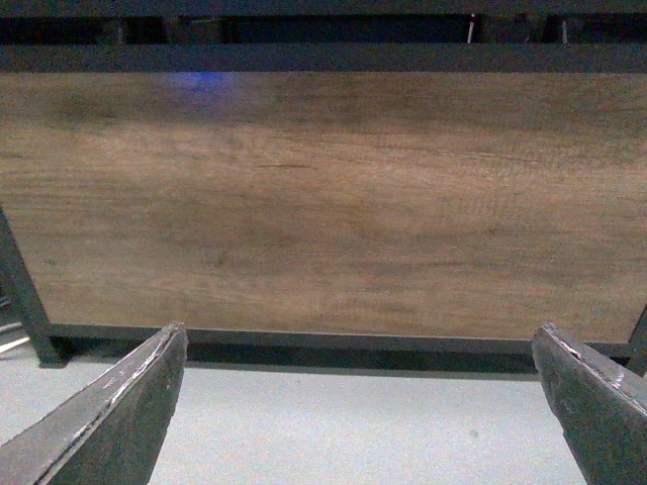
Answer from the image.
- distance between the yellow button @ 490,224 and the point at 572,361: Can't see any yellow button.
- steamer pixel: Steamer not found.
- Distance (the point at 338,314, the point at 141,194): 34.8 centimeters.
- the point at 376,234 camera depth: 57.2 centimeters.
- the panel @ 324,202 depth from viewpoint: 55.0 centimeters.
